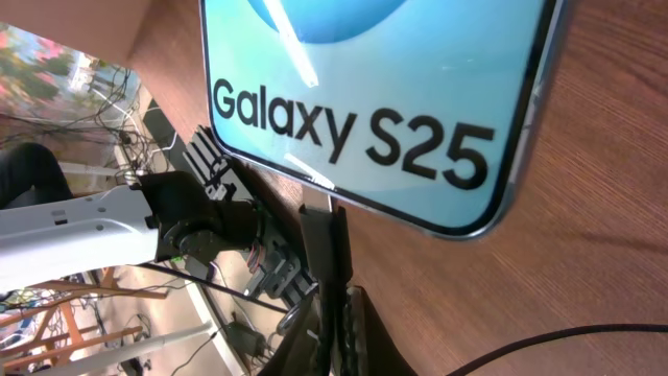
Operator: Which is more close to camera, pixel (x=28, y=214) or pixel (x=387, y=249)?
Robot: Pixel (x=28, y=214).
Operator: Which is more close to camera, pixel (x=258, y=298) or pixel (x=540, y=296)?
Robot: Pixel (x=540, y=296).
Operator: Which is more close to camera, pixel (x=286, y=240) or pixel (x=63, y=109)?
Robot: Pixel (x=286, y=240).
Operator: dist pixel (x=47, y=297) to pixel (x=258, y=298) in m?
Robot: 2.616 m.
